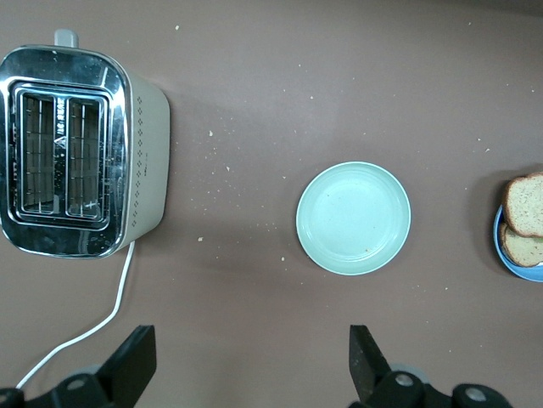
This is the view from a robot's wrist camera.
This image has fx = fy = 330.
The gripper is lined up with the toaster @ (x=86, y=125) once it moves 226mm to the left and 143mm up.
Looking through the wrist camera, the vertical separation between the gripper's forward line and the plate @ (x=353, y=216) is 10mm up.
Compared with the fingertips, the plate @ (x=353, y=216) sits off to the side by 149mm to the right.
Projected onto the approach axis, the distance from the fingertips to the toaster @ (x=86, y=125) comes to 257mm.
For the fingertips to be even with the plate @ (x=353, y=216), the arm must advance 419mm.
